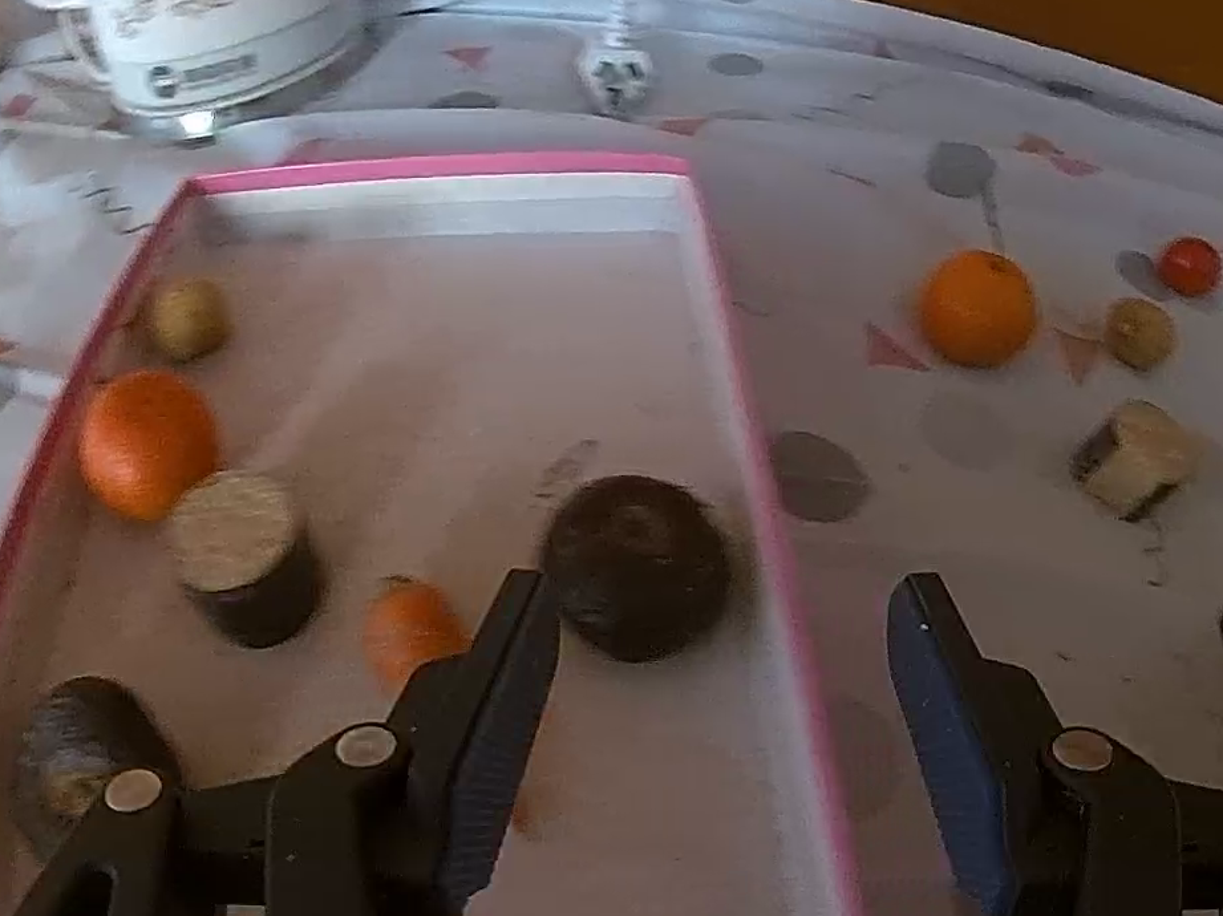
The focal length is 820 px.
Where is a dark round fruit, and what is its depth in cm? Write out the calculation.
Position in the image: (638, 567)
Opposite edges: (598, 480), (680, 653)
Apparent size = √((680 − 598)² + (653 − 480)²) = 191 px
Physical size ≈ 4.3 cm
Distance = focal length × physical size / apparent size = 820 × 4.3 / 191 = 18.5 cm
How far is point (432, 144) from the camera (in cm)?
29.4
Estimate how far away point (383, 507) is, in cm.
19.5
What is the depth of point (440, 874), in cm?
6.3
